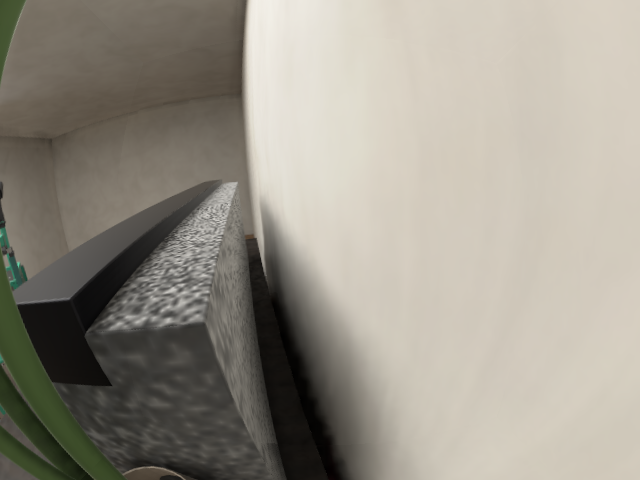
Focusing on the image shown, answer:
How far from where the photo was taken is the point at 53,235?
10.492 ft

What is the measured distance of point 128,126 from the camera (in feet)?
11.712

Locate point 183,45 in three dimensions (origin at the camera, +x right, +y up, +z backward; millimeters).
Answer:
(-1360, 1938, -1845)

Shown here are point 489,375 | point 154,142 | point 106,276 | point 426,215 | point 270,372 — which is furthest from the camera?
point 154,142

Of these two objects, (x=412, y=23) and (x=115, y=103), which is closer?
(x=412, y=23)

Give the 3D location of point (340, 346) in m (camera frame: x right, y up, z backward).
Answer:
(0.019, -0.098, -0.226)

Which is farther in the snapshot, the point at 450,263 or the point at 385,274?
the point at 385,274

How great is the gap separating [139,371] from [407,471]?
6.75 inches

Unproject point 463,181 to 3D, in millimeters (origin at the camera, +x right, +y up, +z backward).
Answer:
(44, 18, -70)

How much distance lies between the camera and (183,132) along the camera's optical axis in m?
3.953

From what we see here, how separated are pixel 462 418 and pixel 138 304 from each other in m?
0.168

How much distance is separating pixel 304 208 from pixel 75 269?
22.9cm

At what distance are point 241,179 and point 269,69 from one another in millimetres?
4362

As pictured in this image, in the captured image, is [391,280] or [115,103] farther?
[115,103]

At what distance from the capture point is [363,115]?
12.4 centimetres

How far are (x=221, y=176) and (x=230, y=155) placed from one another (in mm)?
412

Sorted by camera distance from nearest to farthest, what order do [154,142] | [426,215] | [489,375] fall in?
[489,375] → [426,215] → [154,142]

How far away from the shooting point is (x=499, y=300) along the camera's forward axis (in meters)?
0.061

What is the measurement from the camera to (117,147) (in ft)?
11.827

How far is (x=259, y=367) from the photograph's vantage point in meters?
0.430

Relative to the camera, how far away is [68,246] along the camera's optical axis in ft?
12.064

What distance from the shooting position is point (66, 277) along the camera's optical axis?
0.106m

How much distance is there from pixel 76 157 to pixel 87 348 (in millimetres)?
5874
